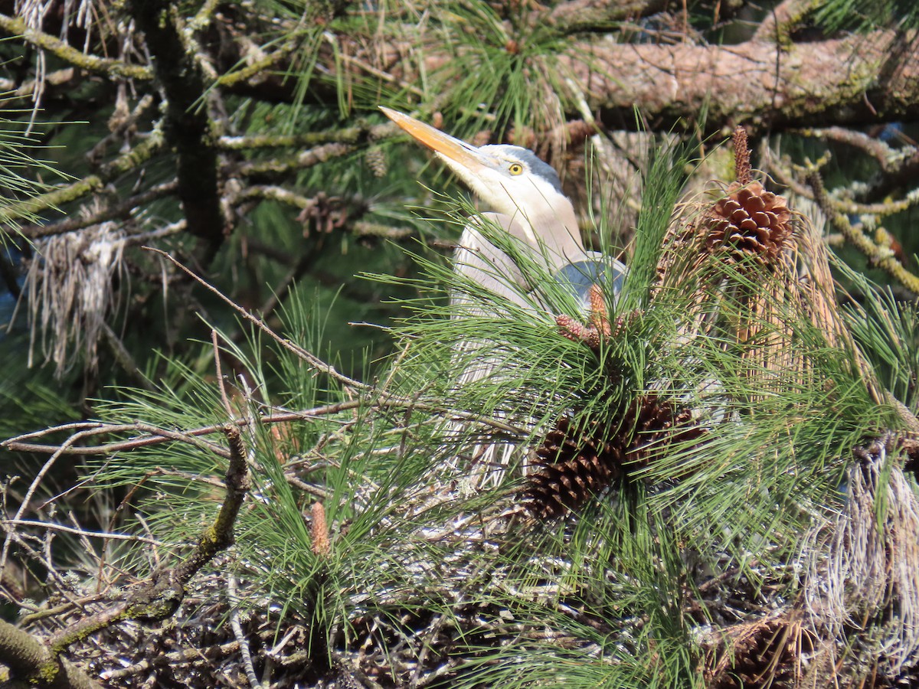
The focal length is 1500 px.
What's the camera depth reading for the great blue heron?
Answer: 1.60 m
